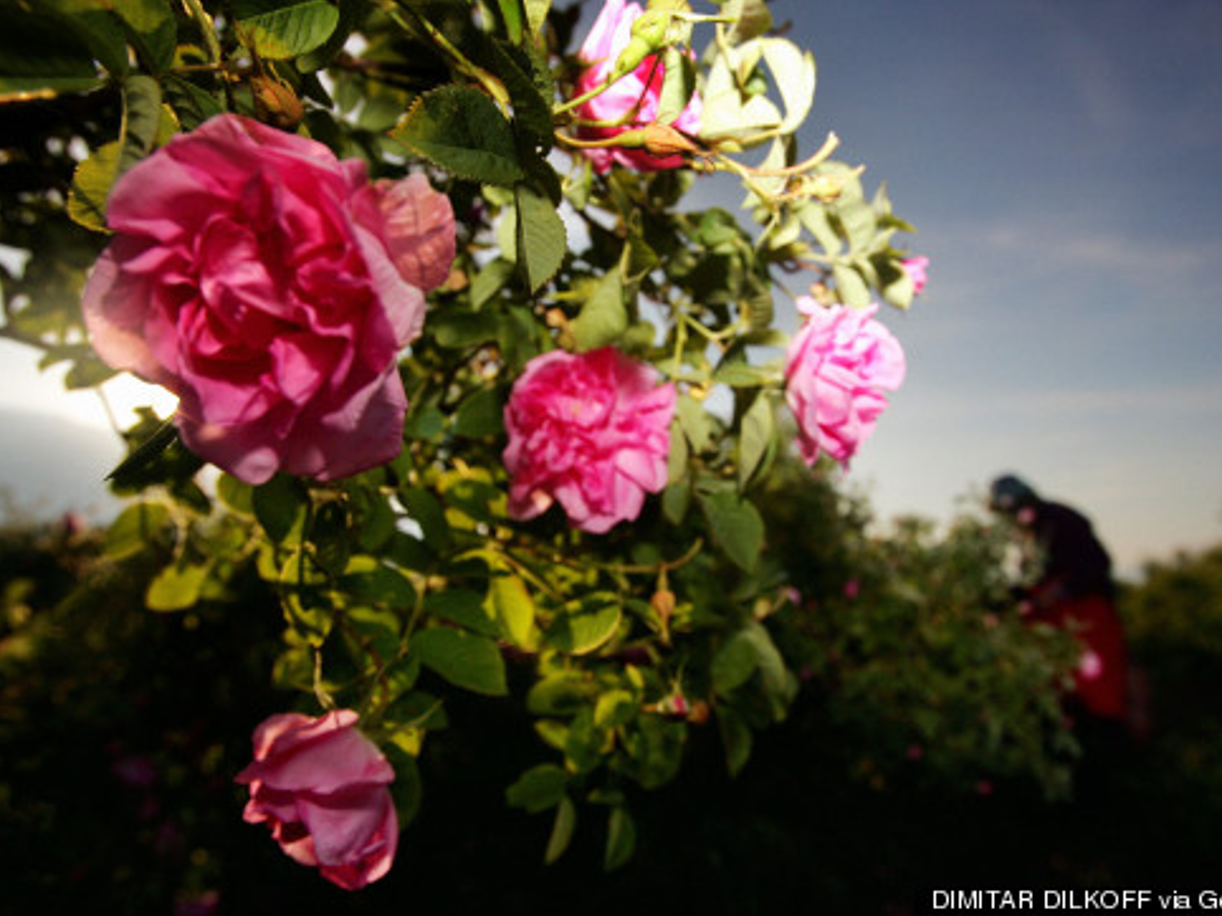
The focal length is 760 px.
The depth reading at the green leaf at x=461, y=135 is 18.8 cm.
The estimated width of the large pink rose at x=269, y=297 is 7.2 cm.
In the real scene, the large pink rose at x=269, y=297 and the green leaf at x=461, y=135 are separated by 6.1 cm, point to point.
